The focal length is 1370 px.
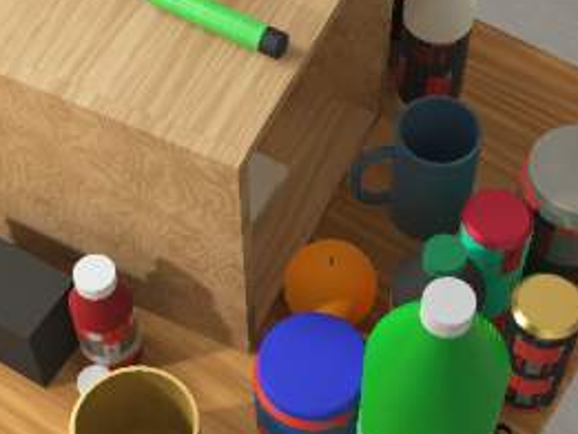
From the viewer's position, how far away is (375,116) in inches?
47.15

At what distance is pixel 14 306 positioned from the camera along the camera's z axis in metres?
1.02

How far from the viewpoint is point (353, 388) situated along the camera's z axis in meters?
0.97

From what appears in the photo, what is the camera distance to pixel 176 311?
1085 mm

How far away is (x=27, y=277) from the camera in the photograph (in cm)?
103.1

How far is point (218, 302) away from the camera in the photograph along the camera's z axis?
1037 mm

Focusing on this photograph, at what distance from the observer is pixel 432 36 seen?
1.11m

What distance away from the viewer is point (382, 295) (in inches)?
44.02
